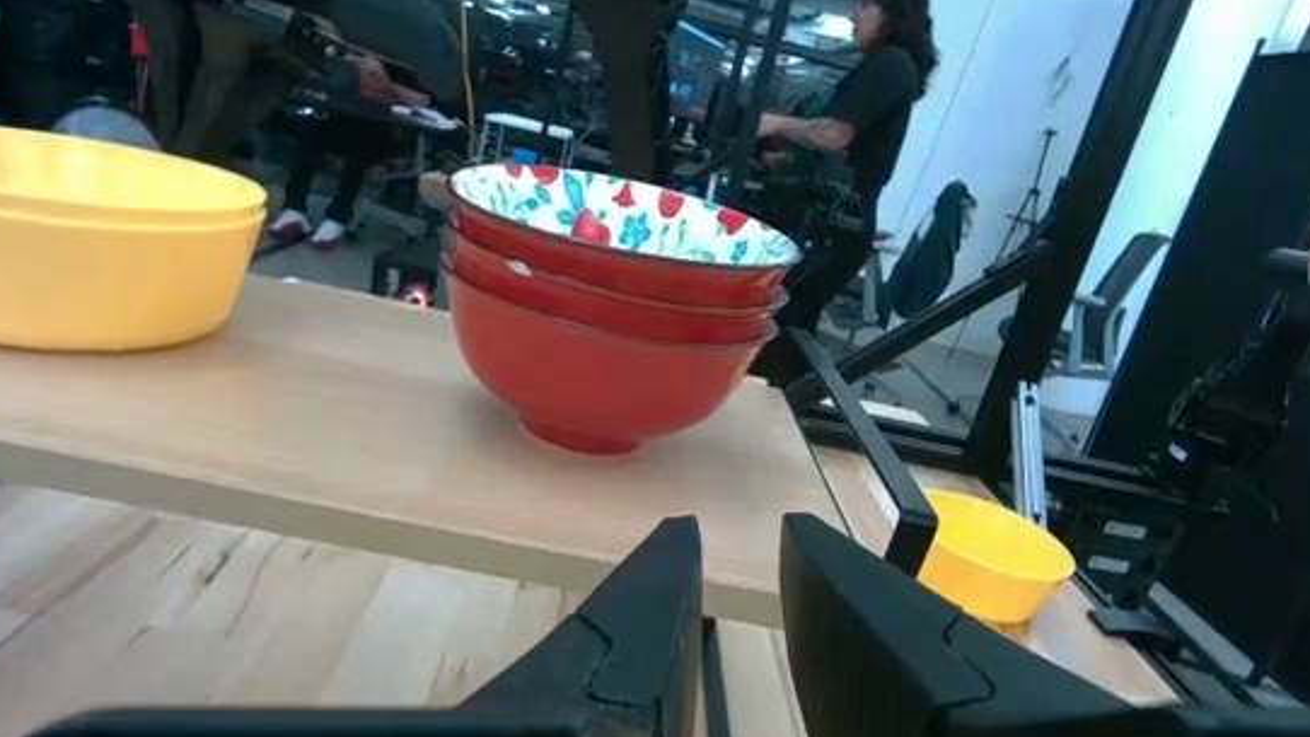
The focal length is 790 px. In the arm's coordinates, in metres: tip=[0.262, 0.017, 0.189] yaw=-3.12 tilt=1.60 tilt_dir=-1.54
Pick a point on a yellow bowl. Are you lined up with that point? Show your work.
Yellow bowl: pixel (73, 230)
Where the gripper would land if lowered straight down: below the image
Gap right in the image ~ -0.201 m
Gap up in the image ~ 0.149 m
Image right, in the arm's axes = (cos(yaw), sin(yaw)) = (cos(-3.12), sin(-3.12)) = (-1.000, -0.022)
Image up, in the arm's axes = (-sin(yaw), cos(yaw)) = (0.022, -1.000)
Move = gap right * image right + gap up * image up = -0.201 * (-1.000, -0.022) + 0.149 * (0.022, -1.000) = (0.204, -0.145) m
New position = tip + move = (0.262, 0.017) + (0.204, -0.145) = (0.466, -0.128) m
Distance to move = sqrt(0.204**2 + (-0.145)**2) = 0.250 m
Lined up (within 0.02 m)? 0.250 >= 0.02, so no
